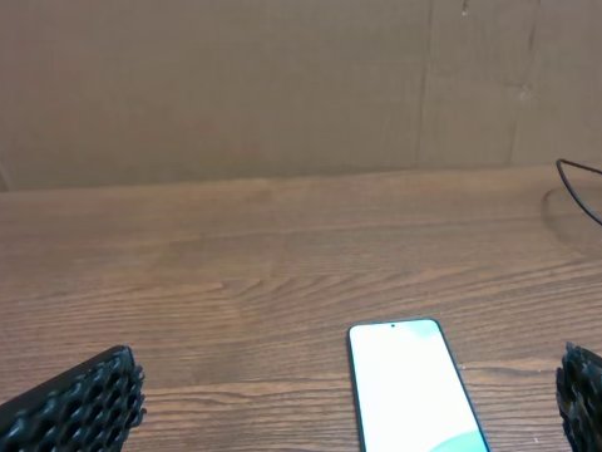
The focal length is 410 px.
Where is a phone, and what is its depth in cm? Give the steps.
Pixel: (417, 416)
Endpoints: (355, 396), (462, 383)
Span in pixels = √((462 − 355)² + (396 − 383)²) = 108 px
True span ≈ 7.5 cm
Distance from the camera = focal length × true span ÷ span in pixels = 410 × 7.5 ÷ 108 = 28.5 cm
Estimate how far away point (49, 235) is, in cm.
48.3
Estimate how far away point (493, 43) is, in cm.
54.6
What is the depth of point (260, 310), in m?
0.360
